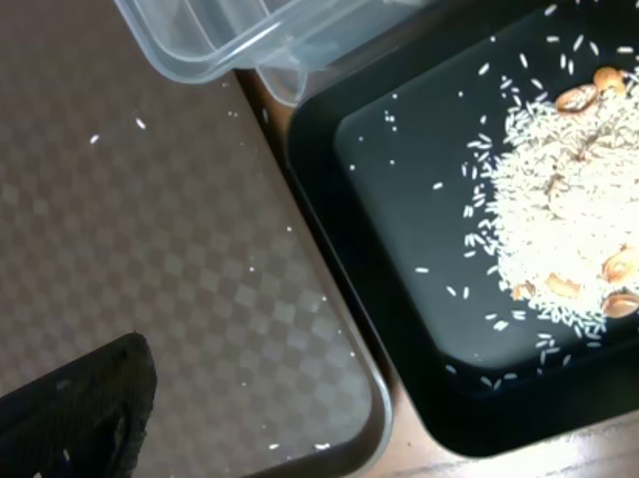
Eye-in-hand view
To get my fingers lined up with the black tray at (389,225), which way and how far do I move sideways?
left: 0.3 centimetres
would 10 centimetres of forward travel leave the gripper short of the black tray
a. Yes
b. No
a.
